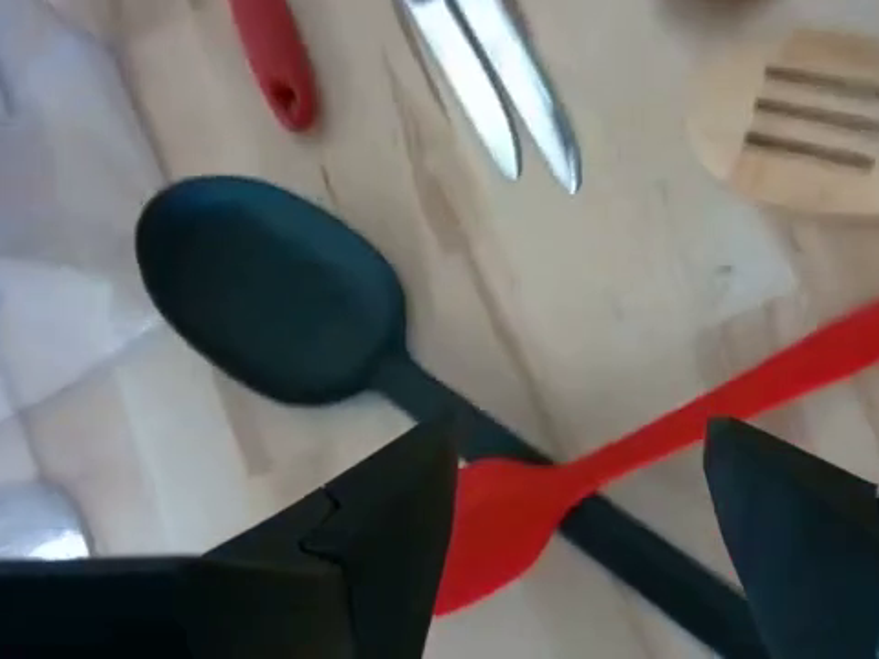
If you faced the camera, which of your ears, left or right, would be nearer to the handle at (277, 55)?
A. right B. left
A
If the centre marker had to be moved to sit on the handle, should the marker go right or left?
A. right B. left
B
